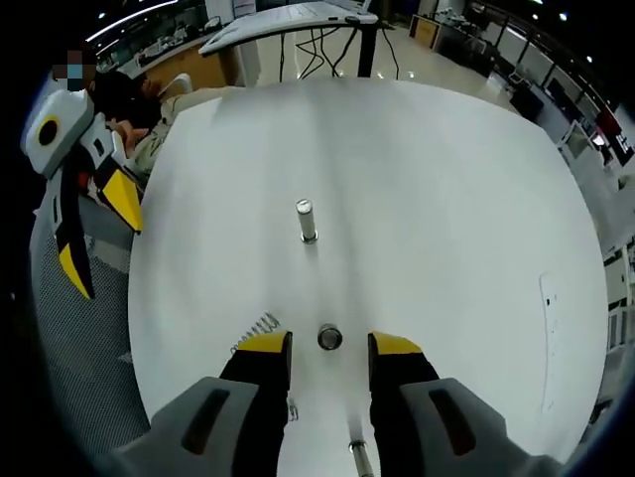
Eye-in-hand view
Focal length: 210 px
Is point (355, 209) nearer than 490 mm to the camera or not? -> Yes
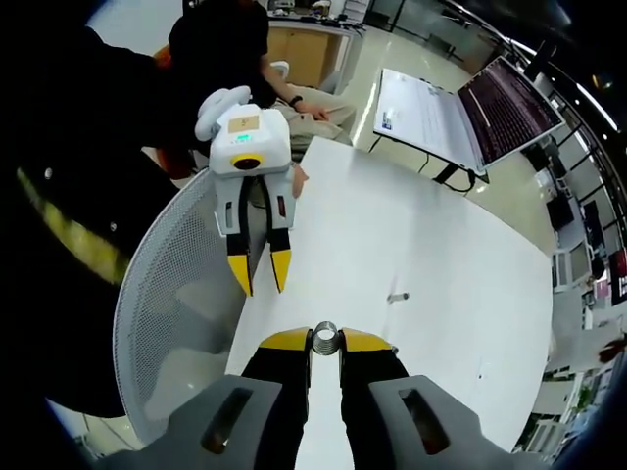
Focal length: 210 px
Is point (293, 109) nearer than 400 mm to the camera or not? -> No
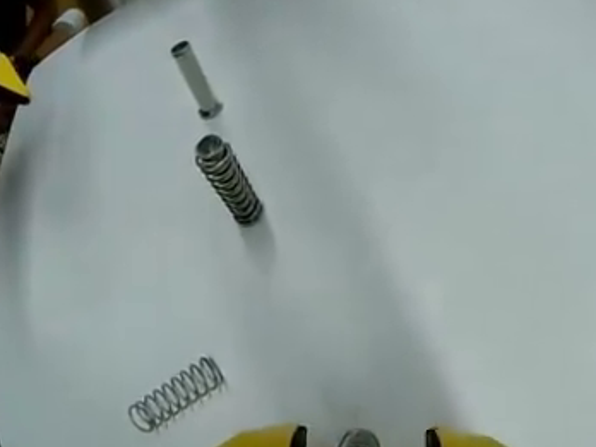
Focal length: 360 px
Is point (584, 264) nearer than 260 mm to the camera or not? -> Yes
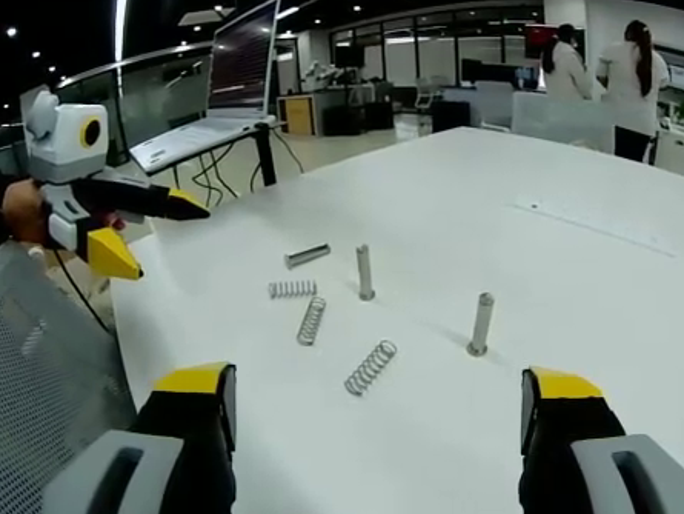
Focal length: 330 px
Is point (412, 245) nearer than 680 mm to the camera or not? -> Yes
